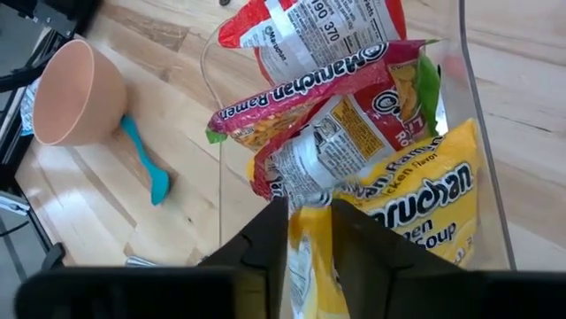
How much should the end effector move right or left, up or down, and forward or back to get to the yellow ramen packet @ <416, 191>?
a) 5 centimetres to the left / 0 centimetres up / 1 centimetre forward
b) 5 centimetres to the right / 0 centimetres up / 1 centimetre forward
b) 5 centimetres to the right / 0 centimetres up / 1 centimetre forward

